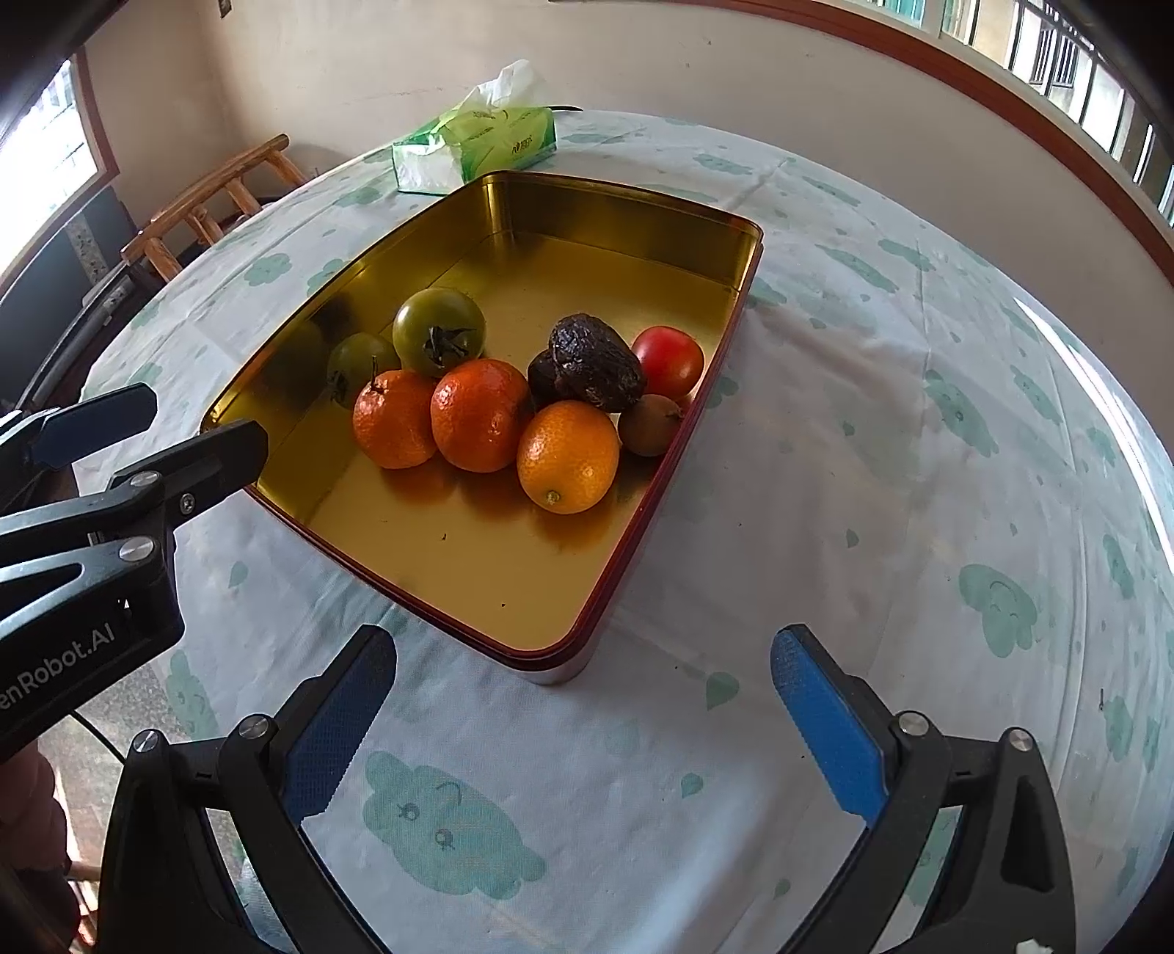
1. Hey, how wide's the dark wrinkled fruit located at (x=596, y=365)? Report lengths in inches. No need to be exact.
It measures about 1 inch.
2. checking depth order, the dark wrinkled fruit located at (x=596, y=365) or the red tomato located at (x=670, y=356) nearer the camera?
The dark wrinkled fruit.
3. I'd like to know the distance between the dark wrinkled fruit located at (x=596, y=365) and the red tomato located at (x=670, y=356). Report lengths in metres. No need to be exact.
Around 0.05 metres.
